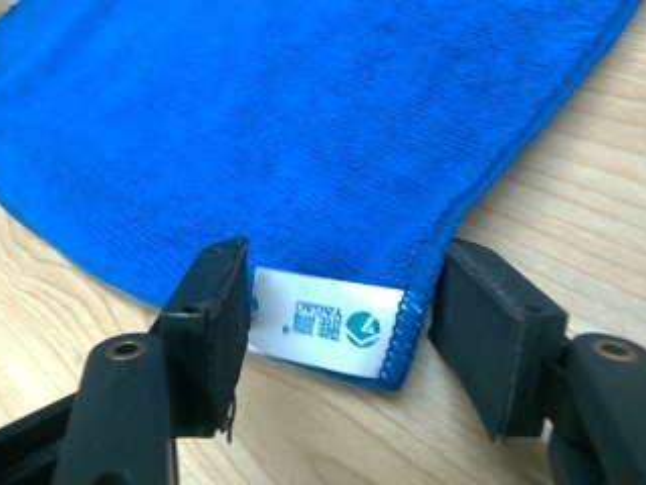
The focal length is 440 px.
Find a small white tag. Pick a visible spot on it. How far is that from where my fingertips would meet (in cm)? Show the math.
Where the fingertips would meet: at (340, 267), depth ≈ 11.2 cm
Small white tag: at (324, 322), depth ≈ 10.2 cm
Ahead = object depth - fingertip depth = 10.2 - 11.2 = -1.0 cm
Right of the fingertips ≈ -0.5 cm
Down from the fingertips ≈ 1.2 cm
Distance = sqrt(ahead^2 + right^2 + down^2) = sqrt((-1.0)^2 + (-0.5)^2 + 1.2^2) = 1.6 cm
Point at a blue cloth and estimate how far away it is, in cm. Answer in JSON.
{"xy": [166, 126], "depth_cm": 17.1}
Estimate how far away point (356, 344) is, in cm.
10.2
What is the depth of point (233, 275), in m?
0.084
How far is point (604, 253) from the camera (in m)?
0.105
